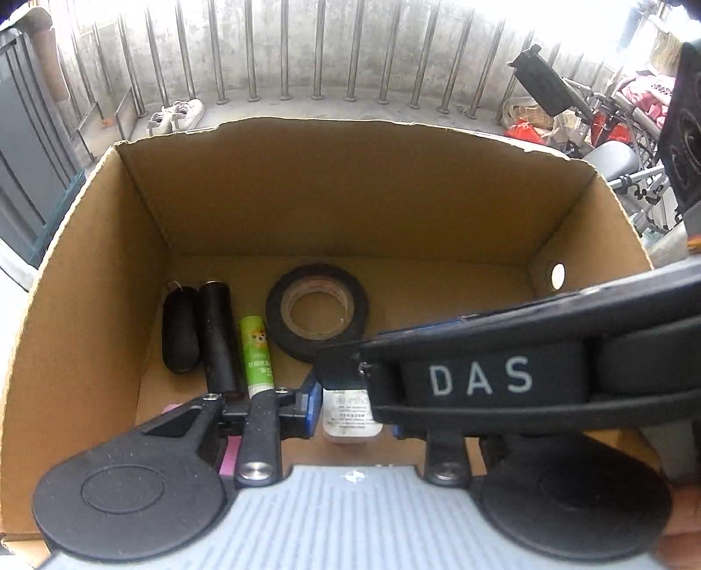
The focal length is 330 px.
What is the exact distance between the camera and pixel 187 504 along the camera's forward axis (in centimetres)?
4.6

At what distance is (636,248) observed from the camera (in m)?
0.148

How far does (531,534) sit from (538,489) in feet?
0.040

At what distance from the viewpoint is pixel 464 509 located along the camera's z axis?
0.162ft

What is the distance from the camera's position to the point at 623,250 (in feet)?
0.520

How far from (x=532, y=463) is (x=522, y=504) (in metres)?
0.014

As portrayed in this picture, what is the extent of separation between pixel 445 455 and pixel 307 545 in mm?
37

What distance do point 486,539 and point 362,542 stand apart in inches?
0.85

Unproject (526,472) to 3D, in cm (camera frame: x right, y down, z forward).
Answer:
(3.6, 3.7, 5.5)

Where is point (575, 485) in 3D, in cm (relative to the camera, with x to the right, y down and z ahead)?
(4.4, 3.8, 4.6)

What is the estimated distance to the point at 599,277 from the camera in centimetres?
17.9

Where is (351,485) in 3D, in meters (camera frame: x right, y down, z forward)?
(-0.001, 0.038, 0.058)

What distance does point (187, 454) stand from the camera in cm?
6.1

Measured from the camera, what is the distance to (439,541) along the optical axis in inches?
1.69

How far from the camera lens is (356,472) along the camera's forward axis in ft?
0.206

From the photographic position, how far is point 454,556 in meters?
0.039

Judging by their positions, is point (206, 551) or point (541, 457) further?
point (541, 457)
